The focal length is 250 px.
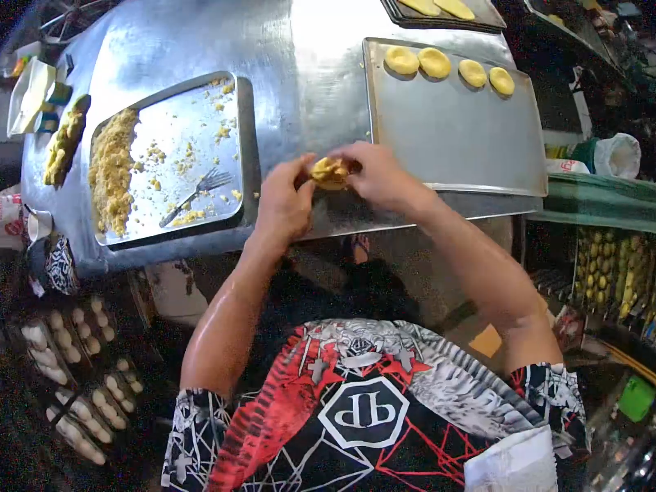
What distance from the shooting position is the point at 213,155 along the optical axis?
411mm

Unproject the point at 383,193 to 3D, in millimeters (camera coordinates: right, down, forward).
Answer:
(72, -69, 321)

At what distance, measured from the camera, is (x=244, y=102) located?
15.25 inches

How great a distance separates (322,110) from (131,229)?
1.515 ft

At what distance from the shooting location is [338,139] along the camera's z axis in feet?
1.373

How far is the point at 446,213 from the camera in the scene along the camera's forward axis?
0.310 m

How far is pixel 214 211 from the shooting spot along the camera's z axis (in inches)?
16.80

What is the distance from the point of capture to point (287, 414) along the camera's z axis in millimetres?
200

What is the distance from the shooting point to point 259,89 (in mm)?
395

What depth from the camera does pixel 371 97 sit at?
408 mm

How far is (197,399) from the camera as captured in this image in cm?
24.2

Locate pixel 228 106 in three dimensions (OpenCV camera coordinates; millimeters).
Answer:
(-190, -264, 397)

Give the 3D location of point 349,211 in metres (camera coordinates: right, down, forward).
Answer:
(0.037, -0.059, 0.433)
